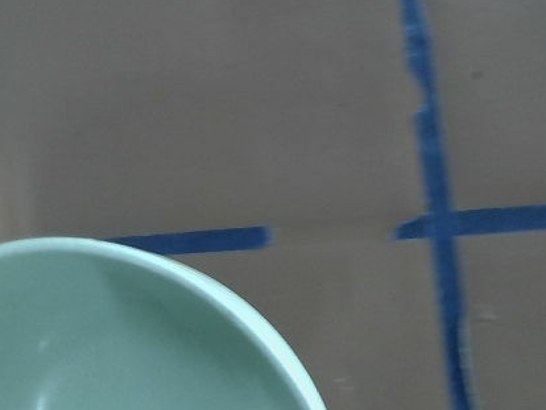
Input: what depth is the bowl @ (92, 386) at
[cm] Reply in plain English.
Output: In camera coordinates, the bowl @ (92, 386) has a depth of 20.4 centimeters.
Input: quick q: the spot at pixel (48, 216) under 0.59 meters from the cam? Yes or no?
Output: yes
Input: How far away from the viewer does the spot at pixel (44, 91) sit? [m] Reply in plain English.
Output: In this image, the depth of the spot at pixel (44, 91) is roughly 0.296 meters.
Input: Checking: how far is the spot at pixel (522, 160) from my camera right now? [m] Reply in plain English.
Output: The distance from the camera to the spot at pixel (522, 160) is 0.231 meters.
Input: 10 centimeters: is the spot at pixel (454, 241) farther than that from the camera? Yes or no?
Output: yes
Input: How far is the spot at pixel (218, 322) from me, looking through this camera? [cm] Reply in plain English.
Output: Along the camera's viewing axis, the spot at pixel (218, 322) is 20.0 centimeters out.
